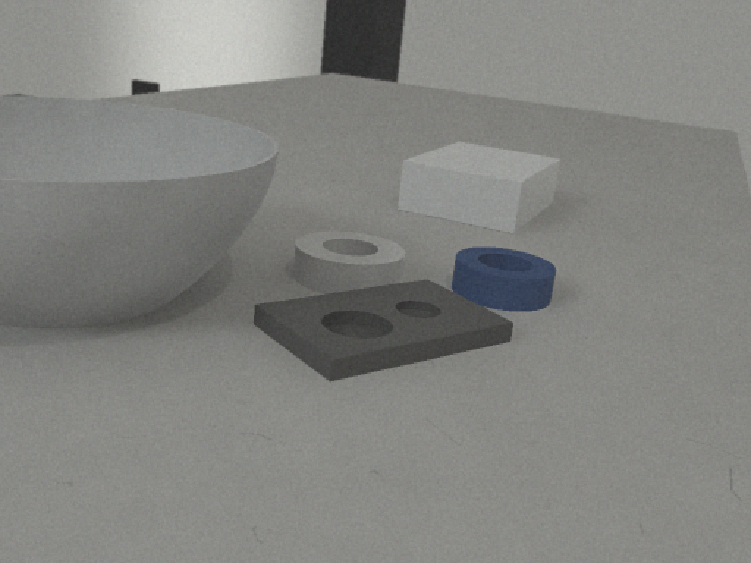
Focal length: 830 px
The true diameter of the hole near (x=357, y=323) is 0.033 metres.
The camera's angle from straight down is 71 deg.
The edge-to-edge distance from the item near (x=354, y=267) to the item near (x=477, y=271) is 0.029 metres.
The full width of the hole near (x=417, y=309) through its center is 0.023 metres.
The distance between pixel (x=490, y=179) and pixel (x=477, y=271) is 0.169 metres.
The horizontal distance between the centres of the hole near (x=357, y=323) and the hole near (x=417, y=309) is 0.040 metres.
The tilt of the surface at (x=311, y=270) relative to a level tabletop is 90 deg.
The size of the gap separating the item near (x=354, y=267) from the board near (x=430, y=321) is 0.009 metres.
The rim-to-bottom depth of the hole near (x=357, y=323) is 0.007 metres.
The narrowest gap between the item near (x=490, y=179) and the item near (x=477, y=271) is 0.109 metres.
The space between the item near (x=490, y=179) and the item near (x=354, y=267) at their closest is 0.141 metres.
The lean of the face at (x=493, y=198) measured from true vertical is 0 deg.
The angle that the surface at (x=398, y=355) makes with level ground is 90 deg.
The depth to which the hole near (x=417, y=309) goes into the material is 0.005 metres.
